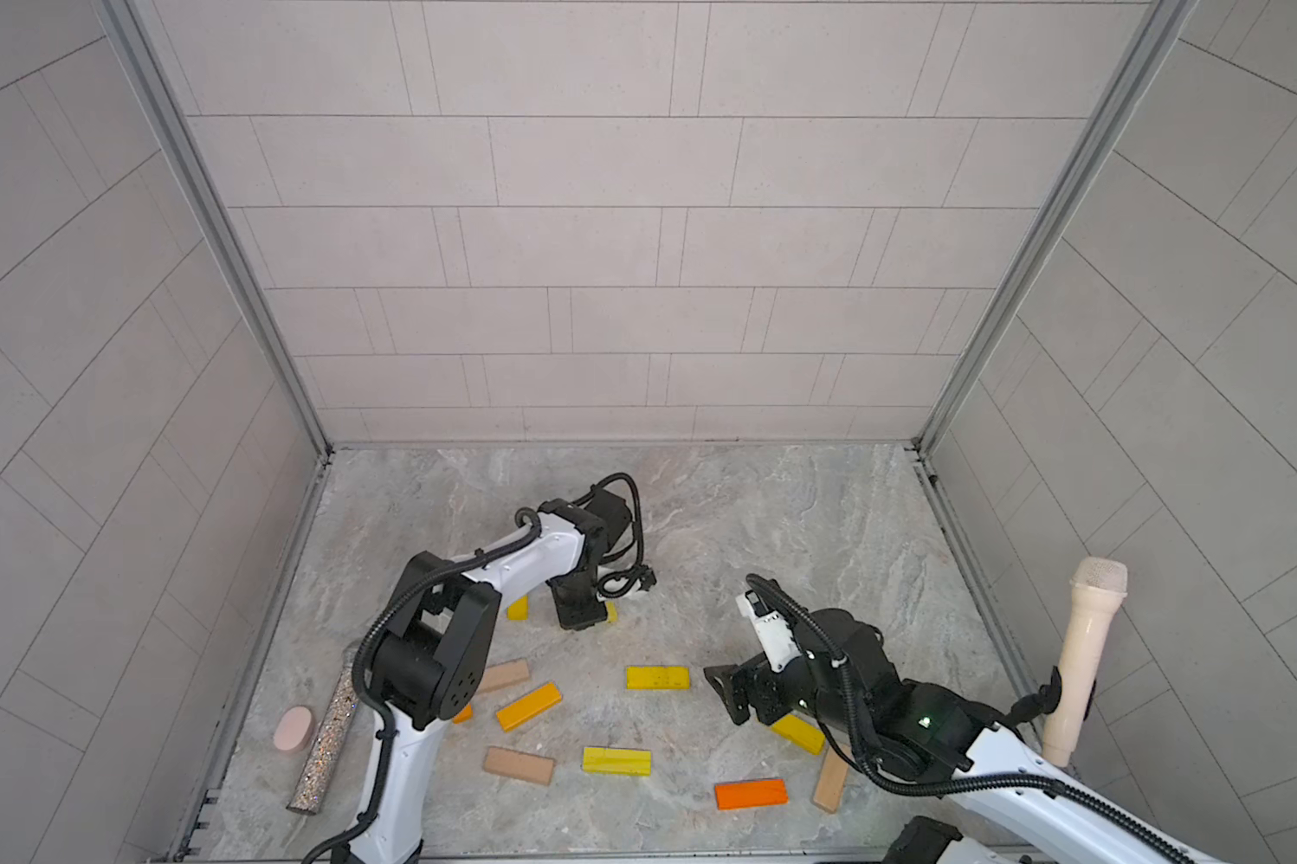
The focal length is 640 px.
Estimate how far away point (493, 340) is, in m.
1.08
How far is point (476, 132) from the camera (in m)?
0.84
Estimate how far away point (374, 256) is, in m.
0.96
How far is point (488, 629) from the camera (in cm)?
56.8
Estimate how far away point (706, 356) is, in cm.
112.3
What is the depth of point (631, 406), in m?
1.20
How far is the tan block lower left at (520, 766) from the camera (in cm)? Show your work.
Real size ≈ 9.8 cm
Edges: (485, 760), (556, 773)
Size in the image = √((556 - 485)² + (773 - 760)²) = 72 px
Distance = focal length · real size / size in the image = 640 · 9.8 / 72 = 87.1 cm
